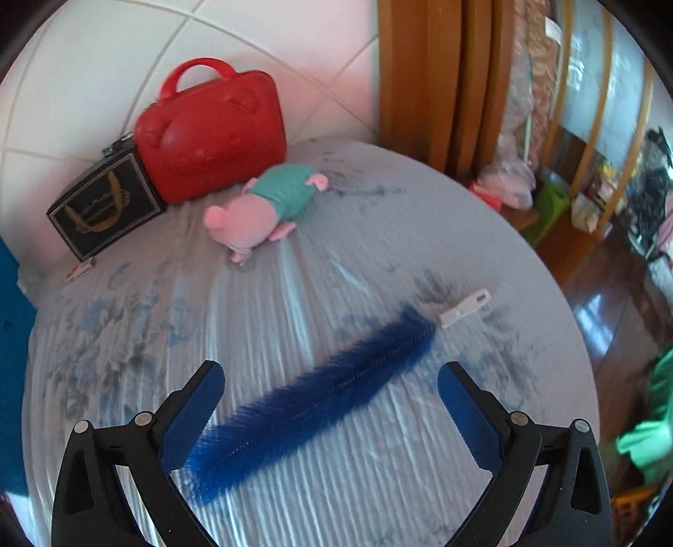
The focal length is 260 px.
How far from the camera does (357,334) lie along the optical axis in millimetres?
281

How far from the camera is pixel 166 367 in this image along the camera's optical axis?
0.271 m

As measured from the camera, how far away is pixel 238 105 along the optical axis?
35.8cm

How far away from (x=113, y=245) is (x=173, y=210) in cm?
17.5

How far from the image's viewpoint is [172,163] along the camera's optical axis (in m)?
0.389

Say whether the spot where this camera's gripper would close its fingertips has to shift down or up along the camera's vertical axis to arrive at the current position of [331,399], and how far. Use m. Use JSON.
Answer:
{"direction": "down", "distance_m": 0.074}

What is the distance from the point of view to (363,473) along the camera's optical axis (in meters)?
0.192

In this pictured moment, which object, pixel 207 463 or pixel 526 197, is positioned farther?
pixel 526 197

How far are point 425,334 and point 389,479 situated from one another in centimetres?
15.9

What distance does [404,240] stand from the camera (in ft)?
1.198

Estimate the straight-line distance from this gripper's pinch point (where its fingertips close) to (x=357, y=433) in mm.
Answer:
136

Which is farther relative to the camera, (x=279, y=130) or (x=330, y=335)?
(x=279, y=130)

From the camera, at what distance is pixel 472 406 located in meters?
0.075

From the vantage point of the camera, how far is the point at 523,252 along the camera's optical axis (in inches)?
13.34

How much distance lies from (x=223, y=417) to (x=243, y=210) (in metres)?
0.263

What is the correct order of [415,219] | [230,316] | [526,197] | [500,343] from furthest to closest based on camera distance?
[526,197] → [415,219] → [230,316] → [500,343]

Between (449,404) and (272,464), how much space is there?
0.191 m

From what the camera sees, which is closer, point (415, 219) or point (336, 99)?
point (415, 219)

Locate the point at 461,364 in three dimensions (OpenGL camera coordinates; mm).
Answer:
(141, -85, -250)

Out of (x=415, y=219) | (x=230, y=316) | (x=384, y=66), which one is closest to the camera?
(x=230, y=316)

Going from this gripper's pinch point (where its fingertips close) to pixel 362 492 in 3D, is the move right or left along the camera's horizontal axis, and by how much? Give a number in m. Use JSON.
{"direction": "right", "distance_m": 0.026}

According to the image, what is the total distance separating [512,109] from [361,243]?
2.790 ft

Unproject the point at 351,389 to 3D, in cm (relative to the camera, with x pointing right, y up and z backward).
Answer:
(1.9, -10.1, -24.2)

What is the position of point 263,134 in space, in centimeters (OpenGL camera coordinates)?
(-12.9, 28.3, -41.5)

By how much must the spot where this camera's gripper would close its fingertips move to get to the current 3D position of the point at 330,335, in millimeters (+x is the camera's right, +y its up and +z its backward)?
(-3, -18, -155)

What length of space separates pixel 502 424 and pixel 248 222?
0.349m

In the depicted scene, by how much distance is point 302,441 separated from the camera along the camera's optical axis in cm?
21.4
